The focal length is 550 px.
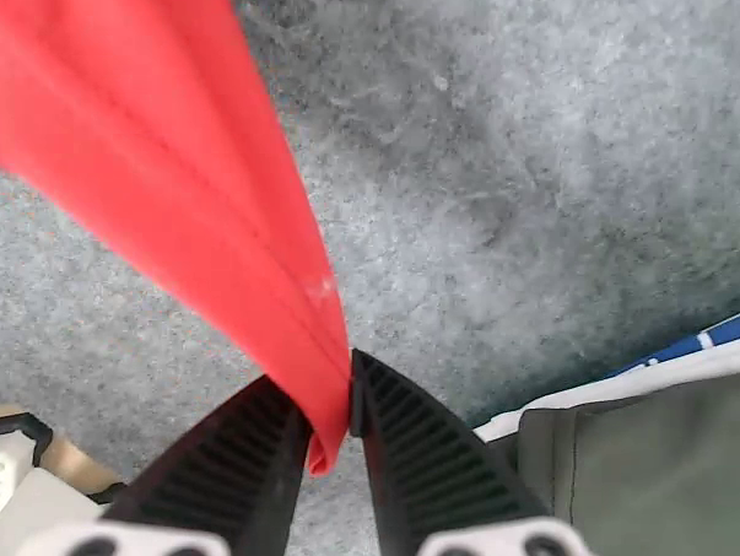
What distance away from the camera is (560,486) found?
0.602 feet

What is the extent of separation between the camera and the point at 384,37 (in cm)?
19.1

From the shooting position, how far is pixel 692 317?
237 mm

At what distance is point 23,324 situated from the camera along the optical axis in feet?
0.764

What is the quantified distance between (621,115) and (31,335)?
251 mm

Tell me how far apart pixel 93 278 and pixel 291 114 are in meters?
0.104

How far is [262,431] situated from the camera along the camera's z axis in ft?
0.344

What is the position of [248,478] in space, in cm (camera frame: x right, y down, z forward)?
(-2.0, 3.3, 9.3)

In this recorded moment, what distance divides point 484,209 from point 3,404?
225mm

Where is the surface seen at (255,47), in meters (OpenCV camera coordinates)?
(-0.039, -0.080, 0.191)

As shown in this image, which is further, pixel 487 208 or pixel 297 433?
pixel 487 208

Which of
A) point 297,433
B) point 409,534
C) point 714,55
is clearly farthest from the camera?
point 714,55

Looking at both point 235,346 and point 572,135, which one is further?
point 235,346

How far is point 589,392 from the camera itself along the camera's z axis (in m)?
0.221

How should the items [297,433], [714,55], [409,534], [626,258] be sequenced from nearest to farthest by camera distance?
[409,534], [297,433], [714,55], [626,258]

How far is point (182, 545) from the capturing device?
73 mm

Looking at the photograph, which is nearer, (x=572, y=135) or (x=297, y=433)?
(x=297, y=433)

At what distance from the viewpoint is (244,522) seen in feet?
0.276

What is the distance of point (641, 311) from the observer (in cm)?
23.6

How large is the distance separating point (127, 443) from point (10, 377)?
5.7 cm

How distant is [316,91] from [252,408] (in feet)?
0.419

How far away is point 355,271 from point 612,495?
12.2cm

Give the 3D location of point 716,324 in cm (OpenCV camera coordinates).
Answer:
(15.0, 2.0, 23.9)
